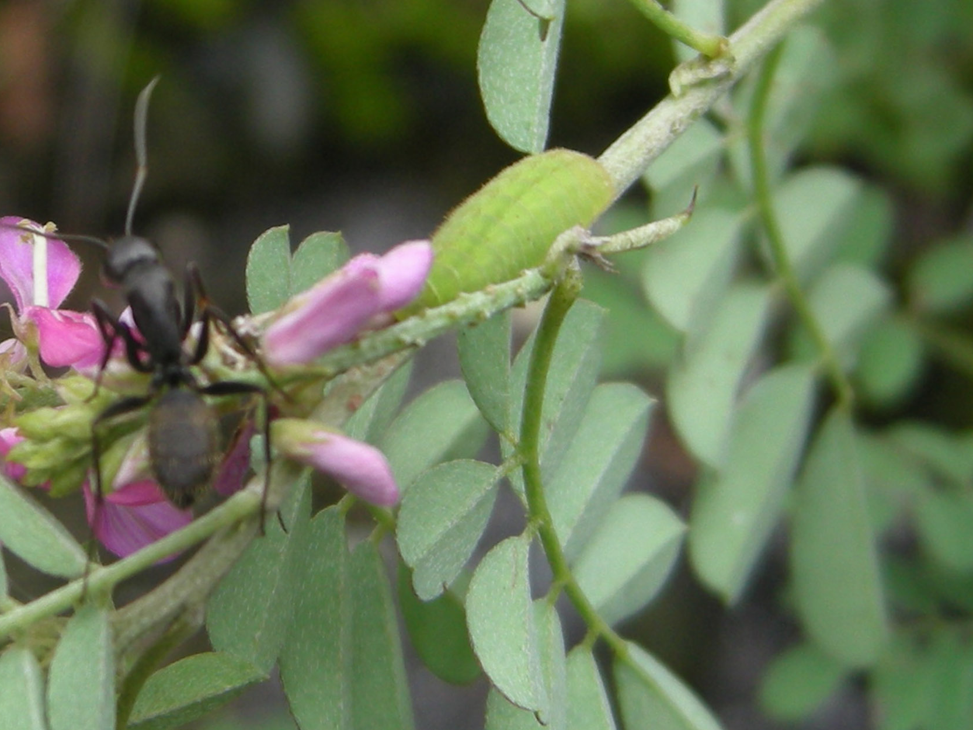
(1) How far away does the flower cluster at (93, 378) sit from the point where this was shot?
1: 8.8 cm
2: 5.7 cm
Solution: 1: 8.8 cm
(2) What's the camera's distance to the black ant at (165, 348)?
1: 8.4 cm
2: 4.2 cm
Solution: 1: 8.4 cm
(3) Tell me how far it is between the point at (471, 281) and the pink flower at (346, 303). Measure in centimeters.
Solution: 0.6 cm
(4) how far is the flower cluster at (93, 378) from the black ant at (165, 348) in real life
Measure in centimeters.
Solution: 0.5 cm
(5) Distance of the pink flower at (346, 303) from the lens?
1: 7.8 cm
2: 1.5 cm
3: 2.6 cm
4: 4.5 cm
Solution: 1: 7.8 cm
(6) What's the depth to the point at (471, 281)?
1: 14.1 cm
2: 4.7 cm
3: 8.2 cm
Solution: 3: 8.2 cm
